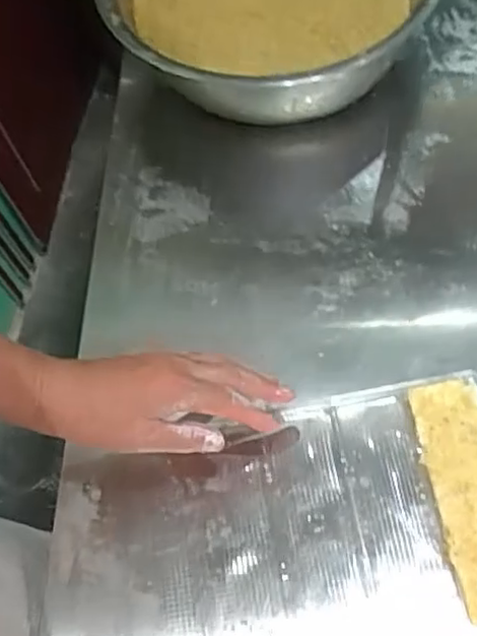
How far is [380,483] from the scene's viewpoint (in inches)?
19.41

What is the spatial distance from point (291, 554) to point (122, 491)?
5.83 inches

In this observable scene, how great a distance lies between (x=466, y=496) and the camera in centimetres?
46.6

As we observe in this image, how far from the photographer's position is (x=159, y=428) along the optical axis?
0.444m

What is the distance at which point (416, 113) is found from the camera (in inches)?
28.54

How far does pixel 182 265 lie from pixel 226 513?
9.62 inches

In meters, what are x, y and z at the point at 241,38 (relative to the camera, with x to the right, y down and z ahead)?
(0.010, -0.294, 0.774)

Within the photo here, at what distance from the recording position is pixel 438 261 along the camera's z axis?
1.946 feet

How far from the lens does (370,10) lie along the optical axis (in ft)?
2.498

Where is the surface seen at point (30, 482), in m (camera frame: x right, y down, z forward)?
(-0.444, 0.368, 1.477)

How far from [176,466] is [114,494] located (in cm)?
5.4

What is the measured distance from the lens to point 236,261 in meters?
0.632

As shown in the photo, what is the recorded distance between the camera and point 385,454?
1.641 ft

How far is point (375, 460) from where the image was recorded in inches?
19.74

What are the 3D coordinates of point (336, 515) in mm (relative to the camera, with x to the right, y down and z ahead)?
(76, 154, 488)

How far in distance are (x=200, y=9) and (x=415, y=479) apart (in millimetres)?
557

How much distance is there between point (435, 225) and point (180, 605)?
0.407 metres
